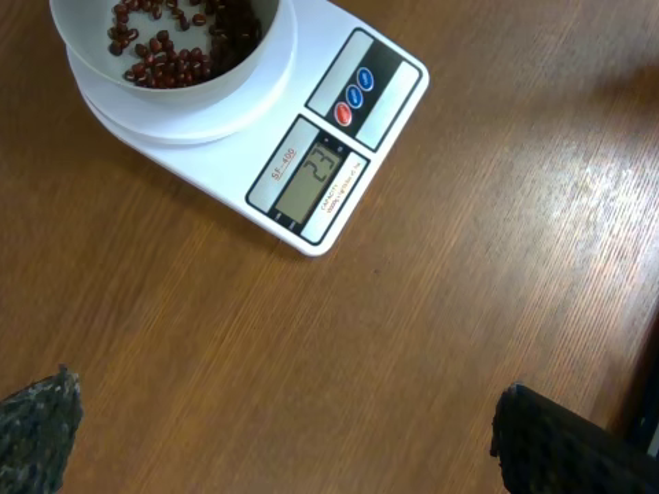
**Which is closer to where the photo was taken from, the spot at [600, 19] or the spot at [58, 387]?**
spot at [58, 387]

**how far away is the spot at [419, 217] from the camera in this shot
I need it in inches. Round it.**
12

**How far is the spot at [614, 397] from me, looking through this camera (inches)? Round it.**
12

**How far away does the spot at [15, 121] sit from the point where this was shot (inches)? Round it.**
11

